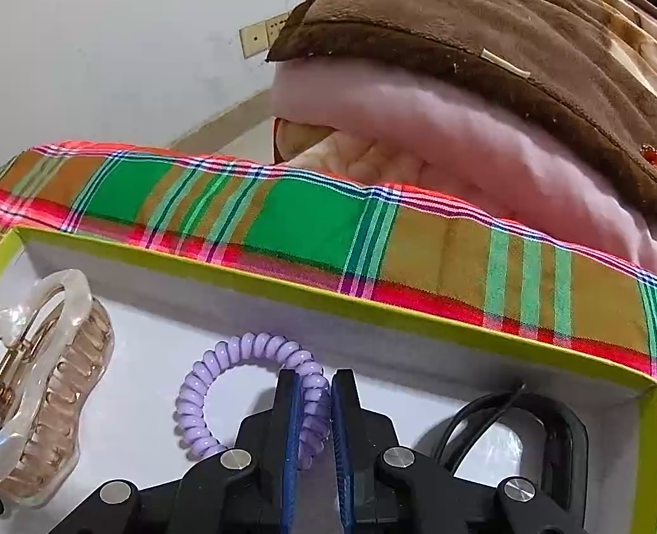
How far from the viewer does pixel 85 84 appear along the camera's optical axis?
65.8 cm

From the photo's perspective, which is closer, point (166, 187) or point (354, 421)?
point (354, 421)

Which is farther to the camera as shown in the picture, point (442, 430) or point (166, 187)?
point (166, 187)

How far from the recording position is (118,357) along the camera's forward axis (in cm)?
14.0

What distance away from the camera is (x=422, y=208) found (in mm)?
174

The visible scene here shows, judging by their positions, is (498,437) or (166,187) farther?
(166,187)

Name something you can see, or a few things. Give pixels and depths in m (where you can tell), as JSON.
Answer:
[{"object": "black band", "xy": [549, 424]}, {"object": "brown blanket", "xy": [536, 50], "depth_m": 0.270}, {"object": "purple spiral hair tie", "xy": [219, 366]}]

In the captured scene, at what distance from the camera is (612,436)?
0.101m

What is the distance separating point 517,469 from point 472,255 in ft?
0.289

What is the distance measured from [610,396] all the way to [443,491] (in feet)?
0.259

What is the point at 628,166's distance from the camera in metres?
0.223

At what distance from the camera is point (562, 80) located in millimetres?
258

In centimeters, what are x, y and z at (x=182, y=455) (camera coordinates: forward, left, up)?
(11.7, 5.0, -6.5)

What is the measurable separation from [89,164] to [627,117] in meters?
0.455

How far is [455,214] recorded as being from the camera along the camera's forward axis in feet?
0.560

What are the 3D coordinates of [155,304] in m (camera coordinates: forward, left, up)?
(0.149, 0.071, -0.015)

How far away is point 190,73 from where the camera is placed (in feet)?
2.803

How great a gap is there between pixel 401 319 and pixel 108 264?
117 mm
